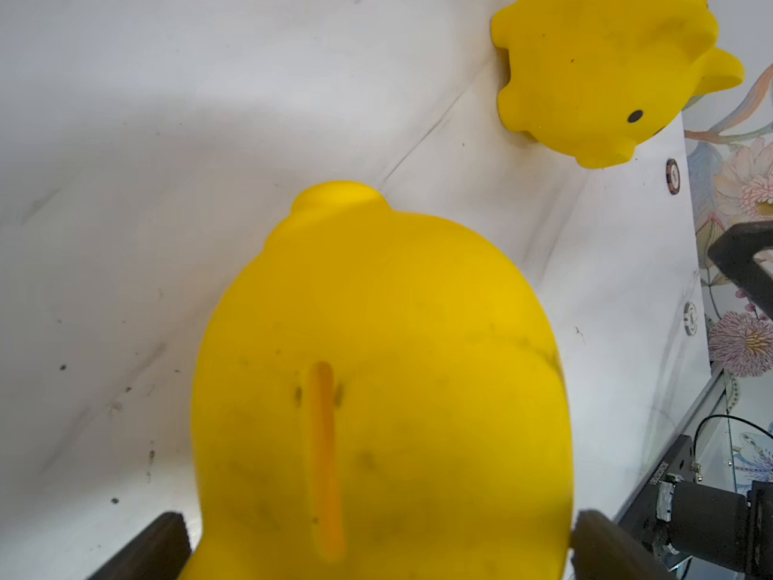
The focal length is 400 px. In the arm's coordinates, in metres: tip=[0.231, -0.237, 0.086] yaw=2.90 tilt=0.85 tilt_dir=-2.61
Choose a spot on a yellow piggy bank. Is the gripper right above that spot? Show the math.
Yellow piggy bank: at (609, 30)
Going straight down, the gripper lands at: (258, 463)
Error right in the image ≈ 0.145 m
Error up in the image ≈ 0.187 m
Image right, in the arm's axes = (cos(yaw), sin(yaw)) = (cos(2.90), sin(2.90)) = (-0.971, 0.239)
Image up, in the arm's axes = (-sin(yaw), cos(yaw)) = (-0.239, -0.971)
Move = error right * image right + error up * image up = 0.145 * (-0.971, 0.239) + 0.187 * (-0.239, -0.971) = (-0.185, -0.147) m
Goal = tip + move = (0.231, -0.237) + (-0.185, -0.147) = (0.046, -0.384) m
Distance to move = sqrt((-0.185)^2 + (-0.147)^2) = 0.236 m
Lined up (within 0.02 m)? 0.236 >= 0.02, so no
